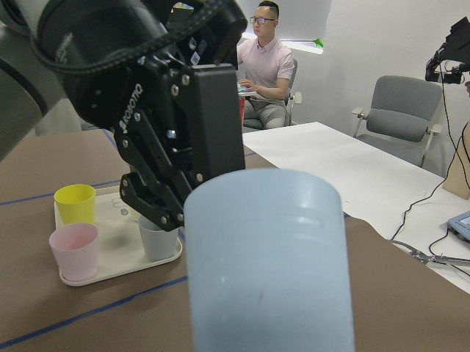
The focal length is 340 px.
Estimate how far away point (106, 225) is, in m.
0.732
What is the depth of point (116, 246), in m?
0.678
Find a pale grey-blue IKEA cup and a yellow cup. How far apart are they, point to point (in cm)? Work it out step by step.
Pale grey-blue IKEA cup: at (268, 273), depth ≈ 12.2 cm
Yellow cup: at (74, 199), depth ≈ 70.6 cm
Difference in the image plane ≈ 34.8 cm
Depth difference = 70.6 - 12.2 = 58.4 cm
Straight-line distance = sqrt(difference in the image plane^2 + depth difference^2) = sqrt(34.8^2 + 58.4^2) = 68.0 cm
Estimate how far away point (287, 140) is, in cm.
152.3
